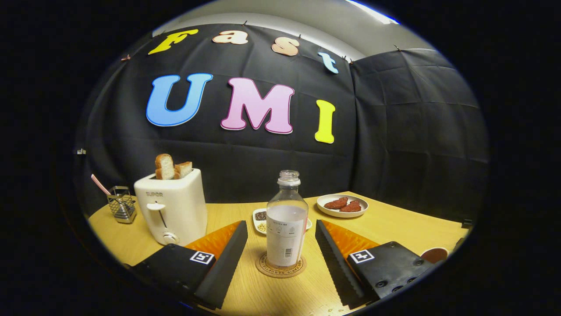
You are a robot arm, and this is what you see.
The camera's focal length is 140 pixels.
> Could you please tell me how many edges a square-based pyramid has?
A square-based pyramid has eight edges.
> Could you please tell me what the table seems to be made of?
The table seems to be made of light-coloured wood.
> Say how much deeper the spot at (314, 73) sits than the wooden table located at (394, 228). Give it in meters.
0.482m
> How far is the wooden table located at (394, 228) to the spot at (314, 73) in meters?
1.036m
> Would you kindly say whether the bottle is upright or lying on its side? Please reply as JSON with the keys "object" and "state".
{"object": "bottle", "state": "upright"}
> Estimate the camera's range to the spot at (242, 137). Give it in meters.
0.577m
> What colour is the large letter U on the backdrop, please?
The large letter U is blue.
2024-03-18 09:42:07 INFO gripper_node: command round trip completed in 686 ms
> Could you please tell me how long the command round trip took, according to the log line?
The command round trip took 686 ms.
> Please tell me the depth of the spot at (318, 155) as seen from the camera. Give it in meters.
0.807m
